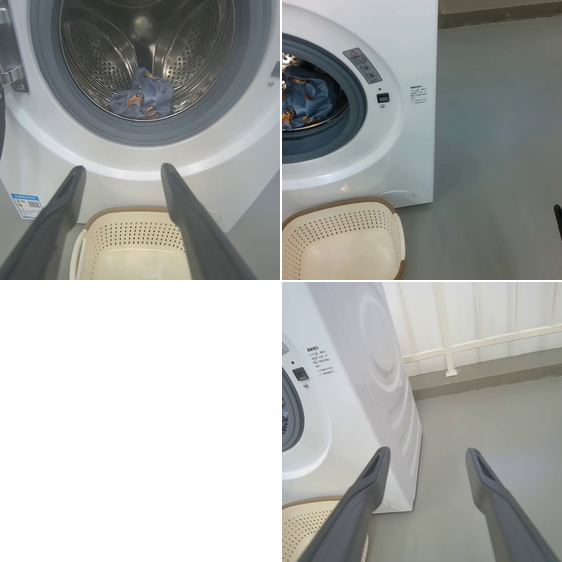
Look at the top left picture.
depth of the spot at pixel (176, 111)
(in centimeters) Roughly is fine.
39cm.
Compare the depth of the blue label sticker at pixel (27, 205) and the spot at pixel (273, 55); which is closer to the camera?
The spot at pixel (273, 55).
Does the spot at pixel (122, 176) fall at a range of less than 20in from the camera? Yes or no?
Yes.
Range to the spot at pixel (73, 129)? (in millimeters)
336mm.
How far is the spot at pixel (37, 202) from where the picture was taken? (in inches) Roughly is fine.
17in.
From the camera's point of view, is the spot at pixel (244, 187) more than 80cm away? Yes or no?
No.
